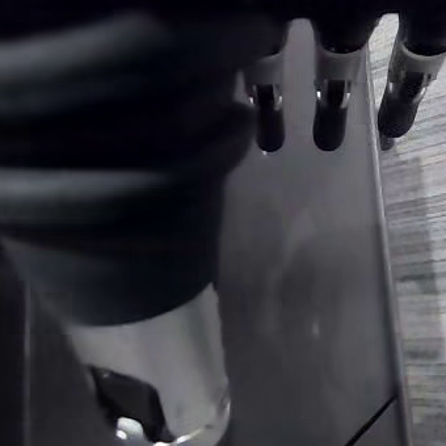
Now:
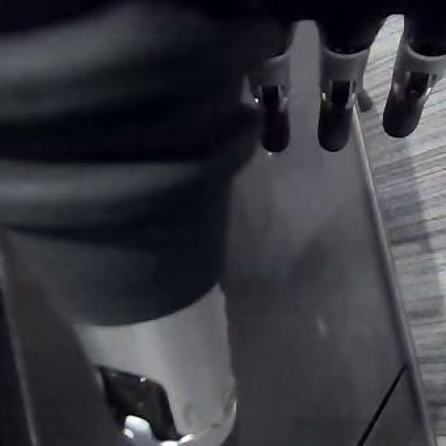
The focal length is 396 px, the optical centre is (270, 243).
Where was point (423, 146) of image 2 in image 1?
[438, 188]
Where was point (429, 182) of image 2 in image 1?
[441, 224]
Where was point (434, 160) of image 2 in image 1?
out of view
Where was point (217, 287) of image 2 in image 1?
on the gripper
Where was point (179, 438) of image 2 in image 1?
on the gripper
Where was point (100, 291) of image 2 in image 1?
on the gripper
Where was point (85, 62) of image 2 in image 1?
on the gripper
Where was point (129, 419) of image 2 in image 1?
on the gripper
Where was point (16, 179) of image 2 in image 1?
on the gripper
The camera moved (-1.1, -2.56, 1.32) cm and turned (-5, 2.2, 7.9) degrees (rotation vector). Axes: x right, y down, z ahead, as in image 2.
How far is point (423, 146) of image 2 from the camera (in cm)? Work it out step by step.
Match in image 1: (438, 188)
Lens distortion: small
With the camera's turn undone = (438, 188) rotated by (5, -2.2, -7.9) degrees = (412, 132)
Disparity in y = 132 - 146 = -14 px
Pixels from centre = 132 - 243 = -111 px
Depth = (focal length * move down - pixels from centre * move ahead) / disparity = (396 * (-2.56) - (-111) * 1.32) / (-14) = (-1013.76 - (-146.52)) / (-14) = -867.24 / (-14) = 61.9 cm
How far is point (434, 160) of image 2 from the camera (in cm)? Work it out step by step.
Match in image 1: out of view, so can't triangulate
Depth ~ 61.0 cm
